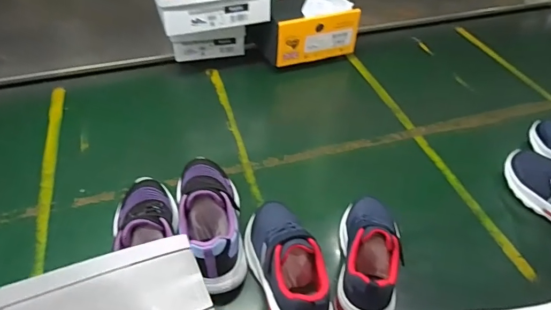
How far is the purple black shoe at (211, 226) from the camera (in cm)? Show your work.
Opposite edges: (203, 158), (218, 295)
Actual size parallel to the image plane ≈ 20.3 cm
Apparent size = sqrt((218 - 203)^2 + (295 - 158)^2) = 138 px
Focal length ≈ 410 px
Depth = focal length * actual size / apparent size = 410 * 20.3 / 138 = 60.3 cm
